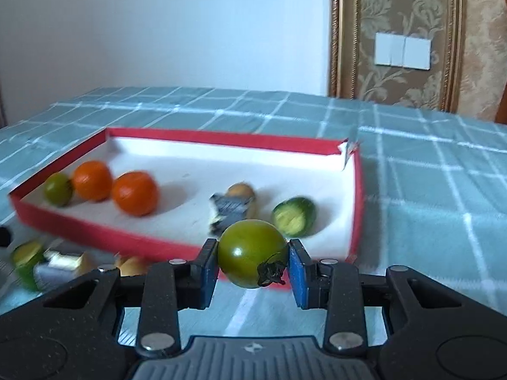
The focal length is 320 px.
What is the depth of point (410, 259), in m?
0.222
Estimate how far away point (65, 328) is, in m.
0.053
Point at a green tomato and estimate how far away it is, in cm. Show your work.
Position in the image: (251, 252)
Opposite edges: (253, 219), (253, 288)
Size in pixels = 288 − 219 = 69 px
Actual size ≈ 2.7 cm
Depth = focal length × actual size / size in pixels = 320 × 2.7 / 69 = 12.5 cm
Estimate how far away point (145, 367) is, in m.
0.047
